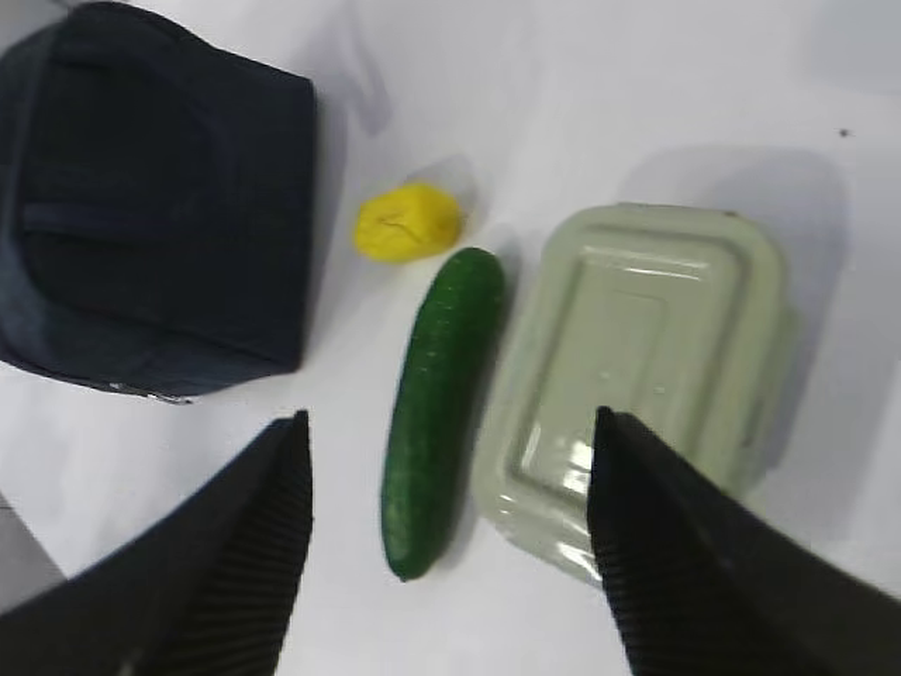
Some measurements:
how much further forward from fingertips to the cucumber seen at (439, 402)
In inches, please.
Estimated 8.0 inches.
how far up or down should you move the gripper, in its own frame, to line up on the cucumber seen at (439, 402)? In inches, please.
It's 4.5 inches down.
